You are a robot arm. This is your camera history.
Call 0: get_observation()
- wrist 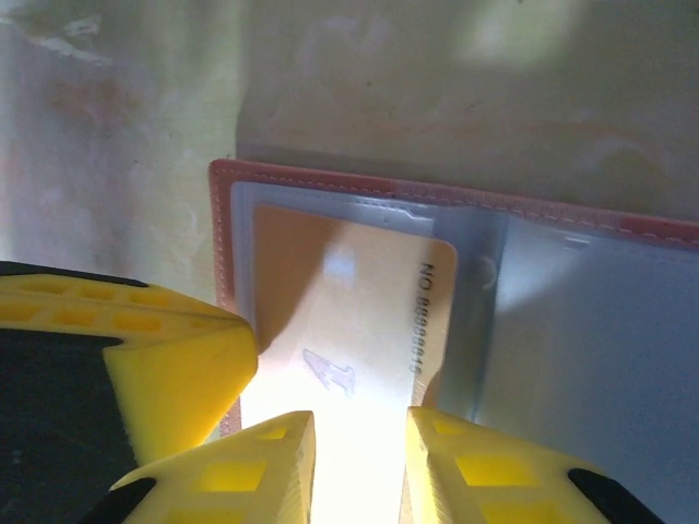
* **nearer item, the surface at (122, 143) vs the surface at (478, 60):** The surface at (478, 60).
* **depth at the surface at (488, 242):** 0.08 m.
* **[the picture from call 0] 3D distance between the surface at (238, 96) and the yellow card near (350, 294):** 0.06 m.
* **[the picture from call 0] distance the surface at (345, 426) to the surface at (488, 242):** 0.06 m.
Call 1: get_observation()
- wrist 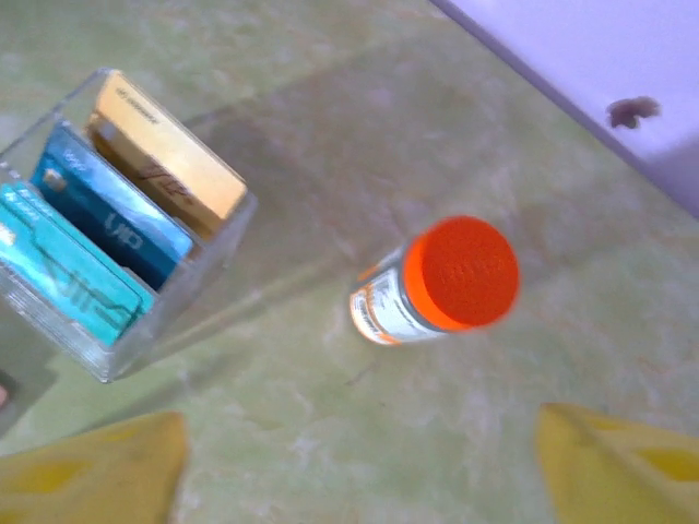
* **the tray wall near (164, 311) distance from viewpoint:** 0.22 m.
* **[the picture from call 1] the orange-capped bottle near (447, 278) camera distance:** 0.18 m.
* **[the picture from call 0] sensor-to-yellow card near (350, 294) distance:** 0.10 m.
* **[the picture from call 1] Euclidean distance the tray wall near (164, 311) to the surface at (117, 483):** 0.17 m.
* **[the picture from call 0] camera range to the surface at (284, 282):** 0.11 m.
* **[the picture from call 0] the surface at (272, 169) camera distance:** 0.11 m.
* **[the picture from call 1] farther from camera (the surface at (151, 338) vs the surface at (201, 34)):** The surface at (201, 34).
